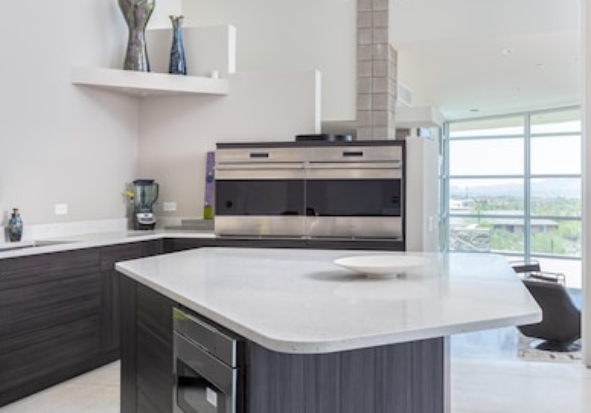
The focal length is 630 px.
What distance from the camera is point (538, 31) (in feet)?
18.0

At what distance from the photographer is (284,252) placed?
3.09 m

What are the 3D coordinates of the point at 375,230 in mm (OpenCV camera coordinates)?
(637, 193, 4987)

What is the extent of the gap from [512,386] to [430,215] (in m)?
1.81

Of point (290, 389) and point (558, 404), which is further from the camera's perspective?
point (558, 404)

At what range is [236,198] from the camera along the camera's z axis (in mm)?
5274

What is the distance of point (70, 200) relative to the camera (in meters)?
5.01

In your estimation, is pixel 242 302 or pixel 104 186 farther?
pixel 104 186

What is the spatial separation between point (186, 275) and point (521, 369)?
106 inches

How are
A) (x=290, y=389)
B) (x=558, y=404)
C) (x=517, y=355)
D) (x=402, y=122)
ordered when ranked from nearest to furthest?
(x=290, y=389) → (x=558, y=404) → (x=517, y=355) → (x=402, y=122)

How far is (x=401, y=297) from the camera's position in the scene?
1.82 m

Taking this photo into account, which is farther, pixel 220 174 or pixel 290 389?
pixel 220 174

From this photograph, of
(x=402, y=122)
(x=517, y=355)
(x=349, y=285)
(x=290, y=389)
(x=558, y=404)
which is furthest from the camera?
(x=402, y=122)

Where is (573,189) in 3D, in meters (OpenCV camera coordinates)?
(4.52, -0.27, 9.88)

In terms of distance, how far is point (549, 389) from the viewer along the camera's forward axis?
360 cm

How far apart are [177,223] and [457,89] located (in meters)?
4.31

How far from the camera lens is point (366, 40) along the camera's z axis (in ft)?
19.8

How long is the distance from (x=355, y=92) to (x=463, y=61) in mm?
1337

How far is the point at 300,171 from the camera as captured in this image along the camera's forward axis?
5.12 meters

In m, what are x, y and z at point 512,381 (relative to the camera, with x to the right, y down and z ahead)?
(1.33, 1.07, 3.78)

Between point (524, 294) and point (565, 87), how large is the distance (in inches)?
289

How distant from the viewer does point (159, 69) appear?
5.84 meters

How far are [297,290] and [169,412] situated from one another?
0.62 meters
